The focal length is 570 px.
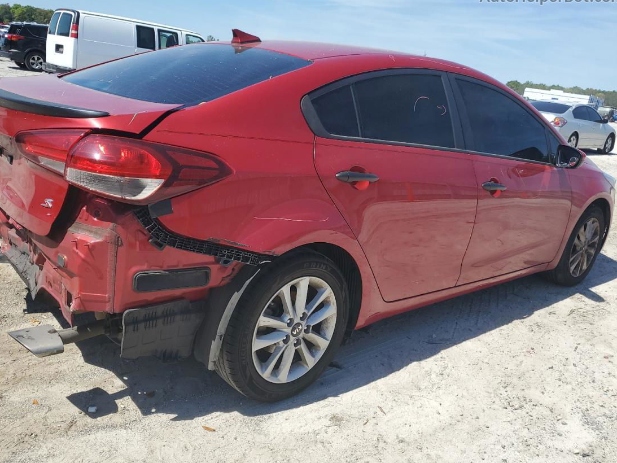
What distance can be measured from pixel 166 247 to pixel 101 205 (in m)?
0.30

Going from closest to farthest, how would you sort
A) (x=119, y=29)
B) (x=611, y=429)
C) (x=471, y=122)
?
(x=611, y=429) → (x=471, y=122) → (x=119, y=29)

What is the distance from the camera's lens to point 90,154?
219 centimetres

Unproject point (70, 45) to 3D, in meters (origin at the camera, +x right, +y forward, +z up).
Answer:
(-6.75, 16.11, 5.27)

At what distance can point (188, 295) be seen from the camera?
2.53 meters

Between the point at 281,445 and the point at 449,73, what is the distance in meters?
2.45

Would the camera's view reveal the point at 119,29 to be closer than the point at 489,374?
No

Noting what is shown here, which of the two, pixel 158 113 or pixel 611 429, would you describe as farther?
pixel 611 429

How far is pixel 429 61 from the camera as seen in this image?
3598 millimetres

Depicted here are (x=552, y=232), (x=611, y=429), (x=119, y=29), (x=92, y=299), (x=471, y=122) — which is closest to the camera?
(x=92, y=299)

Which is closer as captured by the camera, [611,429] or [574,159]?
[611,429]

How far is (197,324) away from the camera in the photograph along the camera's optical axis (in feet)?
8.56

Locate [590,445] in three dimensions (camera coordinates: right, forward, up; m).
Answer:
(1.43, 2.96, -1.09)

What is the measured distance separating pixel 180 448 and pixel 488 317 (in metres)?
2.66

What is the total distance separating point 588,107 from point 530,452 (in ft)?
56.7

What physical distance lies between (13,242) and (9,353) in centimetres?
67

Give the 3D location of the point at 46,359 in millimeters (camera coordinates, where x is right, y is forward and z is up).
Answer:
(-1427, 3120, -698)

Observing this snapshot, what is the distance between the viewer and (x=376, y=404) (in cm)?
309

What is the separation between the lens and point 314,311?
3.00m

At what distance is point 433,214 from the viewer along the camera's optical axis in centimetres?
338

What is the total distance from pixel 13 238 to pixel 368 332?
2255 mm

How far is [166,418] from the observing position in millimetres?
2767

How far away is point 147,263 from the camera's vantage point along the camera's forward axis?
2.32 meters
